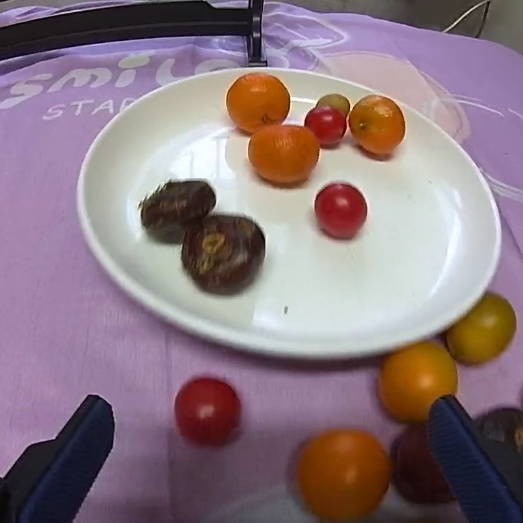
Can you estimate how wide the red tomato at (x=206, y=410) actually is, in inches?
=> approx. 1.1 in
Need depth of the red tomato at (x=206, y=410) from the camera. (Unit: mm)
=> approx. 160 mm
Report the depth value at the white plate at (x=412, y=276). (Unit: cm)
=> approx. 22.9 cm
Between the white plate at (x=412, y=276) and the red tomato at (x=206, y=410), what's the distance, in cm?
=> approx. 13.8 cm
